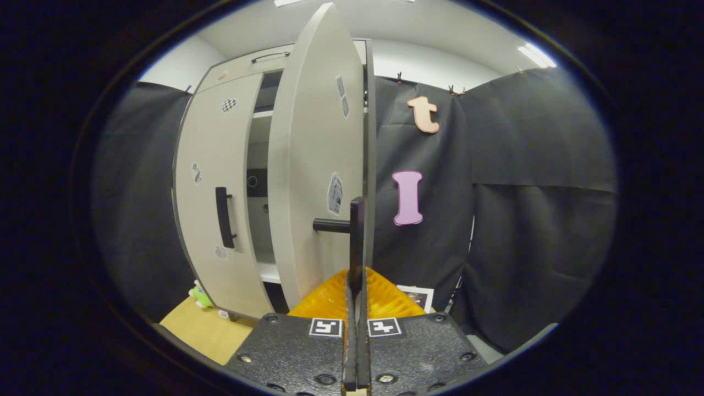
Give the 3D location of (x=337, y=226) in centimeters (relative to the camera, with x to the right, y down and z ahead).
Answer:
(-1.1, 2.0, 12.6)

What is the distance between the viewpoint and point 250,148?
1.808ft

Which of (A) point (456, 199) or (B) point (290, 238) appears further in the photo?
(A) point (456, 199)

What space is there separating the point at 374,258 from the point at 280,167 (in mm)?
883

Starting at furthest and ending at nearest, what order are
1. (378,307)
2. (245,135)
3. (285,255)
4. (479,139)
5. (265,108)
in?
(479,139)
(265,108)
(245,135)
(285,255)
(378,307)

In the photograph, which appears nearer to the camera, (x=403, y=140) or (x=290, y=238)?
(x=290, y=238)

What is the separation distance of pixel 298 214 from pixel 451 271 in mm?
1203

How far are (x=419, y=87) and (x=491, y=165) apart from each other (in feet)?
2.269

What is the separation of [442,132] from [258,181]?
3.223 feet

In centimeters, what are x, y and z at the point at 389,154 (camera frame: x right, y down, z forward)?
(18.3, -27.3, 83.7)

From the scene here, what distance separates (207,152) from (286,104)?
34.9cm

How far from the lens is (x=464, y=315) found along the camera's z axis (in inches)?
32.67

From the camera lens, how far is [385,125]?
82.9 centimetres

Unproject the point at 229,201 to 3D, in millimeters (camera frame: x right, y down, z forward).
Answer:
(-261, -3, 304)

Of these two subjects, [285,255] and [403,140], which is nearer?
[285,255]

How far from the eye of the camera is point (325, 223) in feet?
0.422

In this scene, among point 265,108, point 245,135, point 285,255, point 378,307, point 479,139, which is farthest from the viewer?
point 479,139

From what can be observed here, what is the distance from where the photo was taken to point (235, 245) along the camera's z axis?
0.321 m

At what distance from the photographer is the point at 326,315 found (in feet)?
0.239

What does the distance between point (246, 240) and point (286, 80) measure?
1.166ft

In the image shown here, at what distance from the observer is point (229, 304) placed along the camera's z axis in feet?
1.186

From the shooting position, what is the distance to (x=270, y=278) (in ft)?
1.251

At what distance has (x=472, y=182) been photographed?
889 mm
